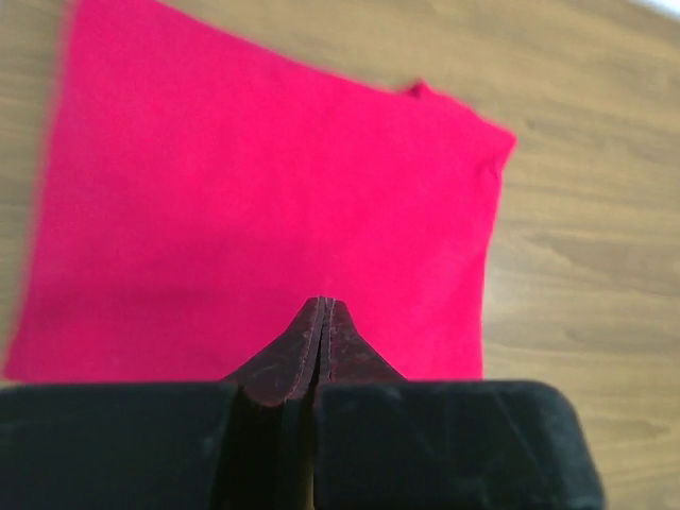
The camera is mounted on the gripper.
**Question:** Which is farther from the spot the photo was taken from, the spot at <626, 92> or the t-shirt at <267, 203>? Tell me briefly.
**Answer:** Farther: the spot at <626, 92>

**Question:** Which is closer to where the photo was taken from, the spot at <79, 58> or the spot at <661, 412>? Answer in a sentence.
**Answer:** That would be the spot at <79, 58>.

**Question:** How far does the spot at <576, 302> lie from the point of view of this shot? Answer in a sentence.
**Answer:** The spot at <576, 302> sits about 34.0 centimetres away.

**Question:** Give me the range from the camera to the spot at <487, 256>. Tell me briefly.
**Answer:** Approximately 31.1 centimetres.

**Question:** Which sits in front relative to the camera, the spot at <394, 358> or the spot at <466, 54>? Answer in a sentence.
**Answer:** The spot at <394, 358> sits closer.

